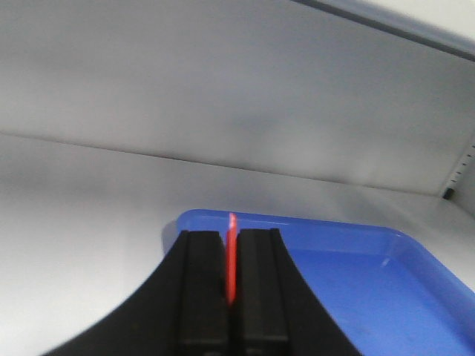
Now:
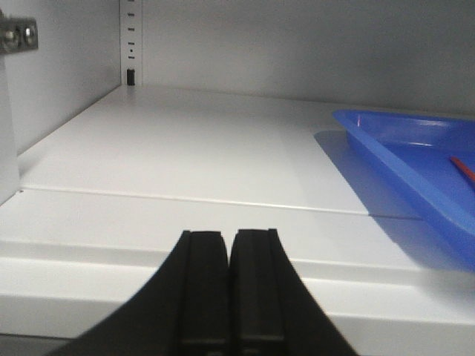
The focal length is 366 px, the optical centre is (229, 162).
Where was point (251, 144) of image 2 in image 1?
[89, 254]
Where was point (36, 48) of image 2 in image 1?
out of view
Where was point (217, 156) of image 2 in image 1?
[42, 287]
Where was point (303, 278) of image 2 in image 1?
out of view
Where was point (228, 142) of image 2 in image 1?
[61, 254]
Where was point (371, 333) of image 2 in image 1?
out of view
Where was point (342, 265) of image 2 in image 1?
out of view
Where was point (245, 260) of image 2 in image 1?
on the gripper
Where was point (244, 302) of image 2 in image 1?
on the gripper
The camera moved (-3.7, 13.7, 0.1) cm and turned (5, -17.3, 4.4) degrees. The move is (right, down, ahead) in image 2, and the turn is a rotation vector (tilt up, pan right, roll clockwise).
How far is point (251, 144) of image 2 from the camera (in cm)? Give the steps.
In image 1: (89, 254)
Lens distortion: small
Corrected for the turn = (89, 254) rotated by (-5, 17.3, -4.4) degrees = (212, 288)
Parallax in y = 288 − 144 = 144 px
Pixels from centre = 288 − 162 = 126 px
Depth = (focal length × move down − pixels from centre × move ahead) / parallax = (366 × 13.7 − 126 × 0.1) / 144 = (5014.2 − 12.6) / 144 = 5001.6 / 144 = 34.7 cm
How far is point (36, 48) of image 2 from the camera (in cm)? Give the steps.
In image 1: out of view, so can't triangulate
Estimated depth ≈ 19.3 cm
